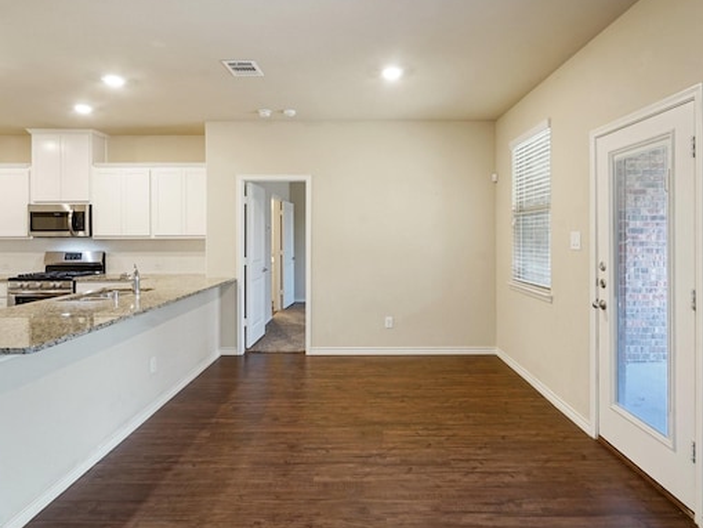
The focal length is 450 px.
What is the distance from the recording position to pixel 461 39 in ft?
9.99

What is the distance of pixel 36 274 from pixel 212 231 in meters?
2.17

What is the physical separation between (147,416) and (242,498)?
140 centimetres

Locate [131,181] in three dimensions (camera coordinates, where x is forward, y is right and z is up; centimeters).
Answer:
(535, -259, 97)

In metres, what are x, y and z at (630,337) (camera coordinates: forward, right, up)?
(2.72, 1.67, -0.44)

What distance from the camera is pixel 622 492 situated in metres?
2.43

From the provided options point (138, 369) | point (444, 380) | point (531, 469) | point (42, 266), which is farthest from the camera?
point (42, 266)

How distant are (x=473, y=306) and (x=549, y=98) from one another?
2391mm

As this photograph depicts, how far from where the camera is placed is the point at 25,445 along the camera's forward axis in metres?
2.17

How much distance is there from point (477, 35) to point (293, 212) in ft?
22.7

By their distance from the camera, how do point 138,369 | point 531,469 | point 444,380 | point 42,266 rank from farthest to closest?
point 42,266 → point 444,380 → point 138,369 → point 531,469

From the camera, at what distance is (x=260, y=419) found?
3398mm

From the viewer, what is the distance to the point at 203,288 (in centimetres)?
415

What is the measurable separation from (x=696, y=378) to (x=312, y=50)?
2988 mm

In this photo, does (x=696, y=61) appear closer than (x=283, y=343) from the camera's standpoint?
Yes

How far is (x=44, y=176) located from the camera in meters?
5.33

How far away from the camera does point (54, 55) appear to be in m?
3.30

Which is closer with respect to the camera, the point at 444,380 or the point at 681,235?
the point at 681,235

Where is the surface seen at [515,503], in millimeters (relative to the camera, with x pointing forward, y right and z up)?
(2332, 834, -1213)

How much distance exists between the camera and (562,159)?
352 centimetres

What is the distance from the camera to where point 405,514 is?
2239 mm

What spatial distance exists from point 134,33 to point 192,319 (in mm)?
2522

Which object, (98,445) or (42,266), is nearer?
(98,445)
